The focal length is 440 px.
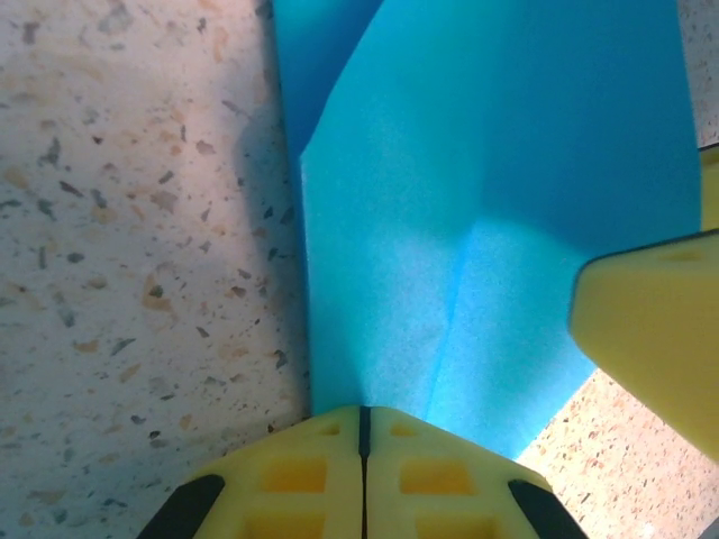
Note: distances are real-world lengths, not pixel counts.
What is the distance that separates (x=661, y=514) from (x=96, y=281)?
0.26 meters

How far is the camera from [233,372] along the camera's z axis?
7.8 centimetres

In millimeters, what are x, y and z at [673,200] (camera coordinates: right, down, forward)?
(71, -16, 98)

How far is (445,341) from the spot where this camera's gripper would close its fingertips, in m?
0.03

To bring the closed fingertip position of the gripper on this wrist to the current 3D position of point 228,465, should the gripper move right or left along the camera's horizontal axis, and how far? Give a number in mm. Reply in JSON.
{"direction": "left", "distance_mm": 21}

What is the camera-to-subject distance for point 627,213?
10.1 centimetres

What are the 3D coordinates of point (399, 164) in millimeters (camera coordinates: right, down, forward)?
(7, -19, 80)

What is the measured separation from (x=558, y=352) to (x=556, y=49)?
0.234 feet

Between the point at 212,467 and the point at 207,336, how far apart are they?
2.1 centimetres

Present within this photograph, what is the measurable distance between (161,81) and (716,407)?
3.49 inches

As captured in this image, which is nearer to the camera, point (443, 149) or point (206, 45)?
point (206, 45)

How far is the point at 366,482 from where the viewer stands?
64 millimetres

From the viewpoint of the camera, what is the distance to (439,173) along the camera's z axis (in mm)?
86

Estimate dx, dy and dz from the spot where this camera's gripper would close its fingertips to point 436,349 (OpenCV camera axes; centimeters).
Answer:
(1.6, -1.6, 0.3)

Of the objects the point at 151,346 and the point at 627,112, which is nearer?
the point at 151,346

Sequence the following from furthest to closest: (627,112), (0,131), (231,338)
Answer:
1. (627,112)
2. (231,338)
3. (0,131)

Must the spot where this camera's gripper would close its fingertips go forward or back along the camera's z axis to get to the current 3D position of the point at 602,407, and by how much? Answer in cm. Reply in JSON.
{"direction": "forward", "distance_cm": 6.1}

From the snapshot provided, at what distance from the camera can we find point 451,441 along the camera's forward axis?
74 millimetres

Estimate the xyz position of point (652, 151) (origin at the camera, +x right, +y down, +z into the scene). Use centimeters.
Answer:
(7.0, -2.8, 10.4)

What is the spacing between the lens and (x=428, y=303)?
92mm

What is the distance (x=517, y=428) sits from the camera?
0.12 meters

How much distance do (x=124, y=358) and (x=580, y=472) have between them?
6.21 inches

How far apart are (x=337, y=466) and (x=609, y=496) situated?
0.529 ft

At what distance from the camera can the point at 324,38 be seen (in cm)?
7.0

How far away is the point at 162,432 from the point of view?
7.4 cm

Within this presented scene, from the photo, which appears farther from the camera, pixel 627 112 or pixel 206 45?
pixel 627 112

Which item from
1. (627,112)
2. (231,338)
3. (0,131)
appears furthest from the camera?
(627,112)
